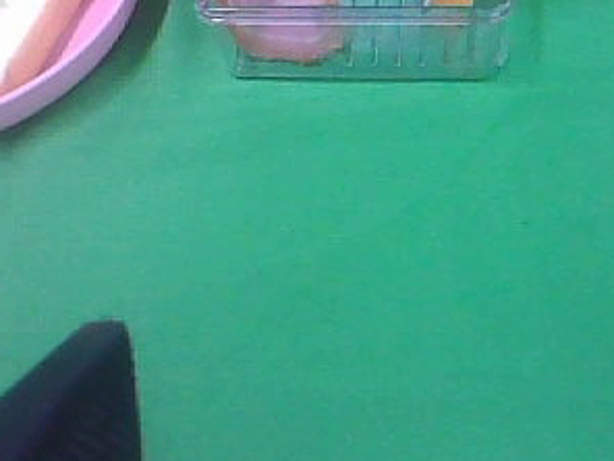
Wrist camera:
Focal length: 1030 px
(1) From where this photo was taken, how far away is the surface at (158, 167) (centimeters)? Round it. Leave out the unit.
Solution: 44
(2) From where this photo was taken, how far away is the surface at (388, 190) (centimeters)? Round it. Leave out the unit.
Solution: 42
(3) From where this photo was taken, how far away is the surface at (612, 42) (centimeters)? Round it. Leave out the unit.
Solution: 45
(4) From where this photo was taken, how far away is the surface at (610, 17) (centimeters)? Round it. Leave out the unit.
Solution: 46
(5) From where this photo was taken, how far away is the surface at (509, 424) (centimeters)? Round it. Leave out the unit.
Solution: 36
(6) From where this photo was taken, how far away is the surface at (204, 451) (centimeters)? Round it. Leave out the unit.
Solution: 37
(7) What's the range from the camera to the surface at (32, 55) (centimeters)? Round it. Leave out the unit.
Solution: 46
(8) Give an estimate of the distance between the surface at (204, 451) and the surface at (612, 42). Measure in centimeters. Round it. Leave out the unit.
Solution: 25
